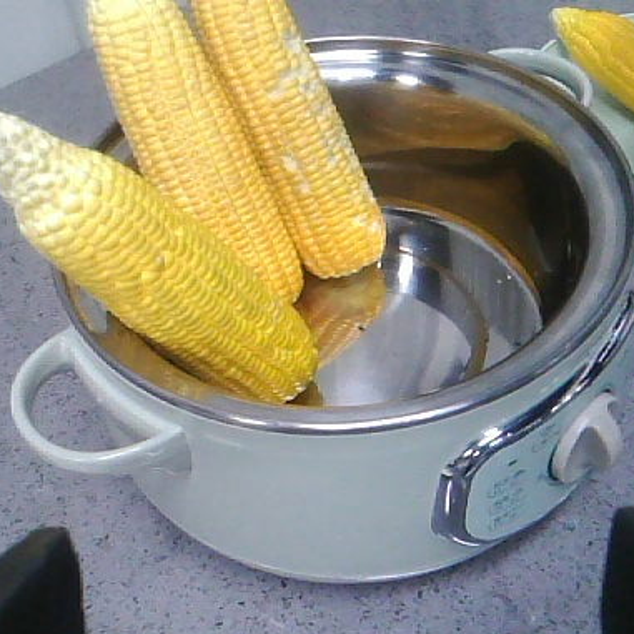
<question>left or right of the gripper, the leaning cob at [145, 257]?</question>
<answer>left</answer>
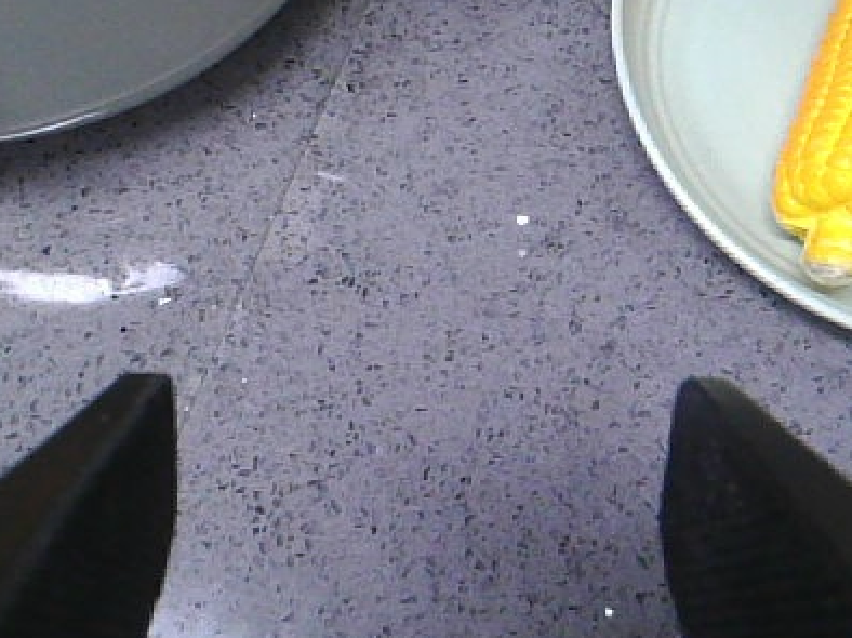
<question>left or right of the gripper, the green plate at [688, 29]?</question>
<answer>right</answer>
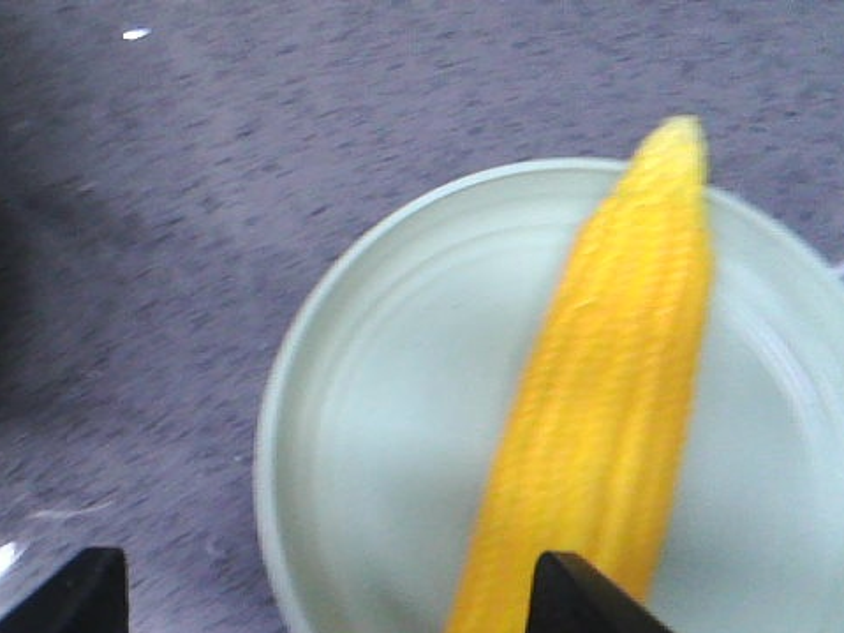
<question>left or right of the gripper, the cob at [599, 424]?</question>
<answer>right</answer>
